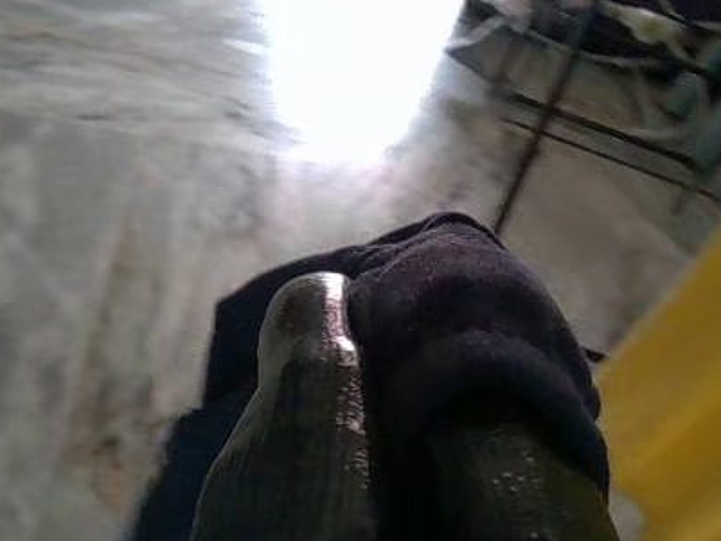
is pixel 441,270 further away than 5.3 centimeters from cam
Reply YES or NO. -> YES
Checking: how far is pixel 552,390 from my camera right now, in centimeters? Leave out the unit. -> 6.4
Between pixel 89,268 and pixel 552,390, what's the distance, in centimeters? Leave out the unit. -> 103.5
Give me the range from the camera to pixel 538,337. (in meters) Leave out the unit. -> 0.070
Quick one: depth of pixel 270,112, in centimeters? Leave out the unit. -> 143.8
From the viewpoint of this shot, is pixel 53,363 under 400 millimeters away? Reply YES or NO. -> NO
